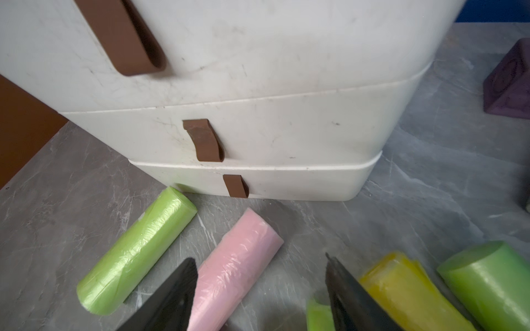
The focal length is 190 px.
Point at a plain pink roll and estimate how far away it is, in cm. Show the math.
Position in the image: (230, 270)
Opposite edges: (206, 260), (248, 291)
Apparent size = √((248 − 206)² + (291 − 260)²) = 52 px
True size ≈ 4.8 cm
Distance from the camera = focal length × true size ÷ apparent size = 190 × 4.8 ÷ 52 = 17.5 cm
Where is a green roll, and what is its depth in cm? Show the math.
Position in the image: (113, 278)
Opposite edges: (119, 238), (151, 267)
Apparent size = √((151 − 119)² + (267 − 238)²) = 43 px
True size ≈ 4.7 cm
Distance from the camera = focal length × true size ÷ apparent size = 190 × 4.7 ÷ 43 = 20.8 cm
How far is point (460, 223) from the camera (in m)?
0.18
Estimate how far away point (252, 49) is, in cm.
8.2
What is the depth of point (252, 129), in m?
0.13
